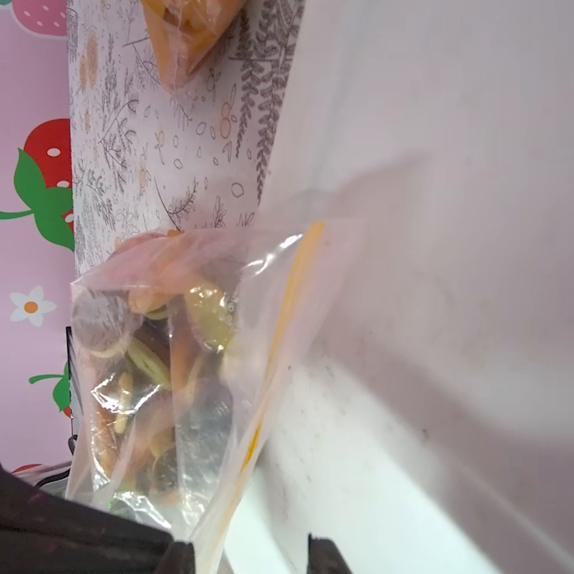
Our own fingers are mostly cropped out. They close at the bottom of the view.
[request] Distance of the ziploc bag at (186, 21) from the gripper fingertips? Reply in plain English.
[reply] Distance from the fingertips to the ziploc bag at (186, 21): 171 mm.
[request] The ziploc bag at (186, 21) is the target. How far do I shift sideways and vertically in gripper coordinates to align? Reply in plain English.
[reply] Move the gripper 24 mm to the left and 122 mm up.
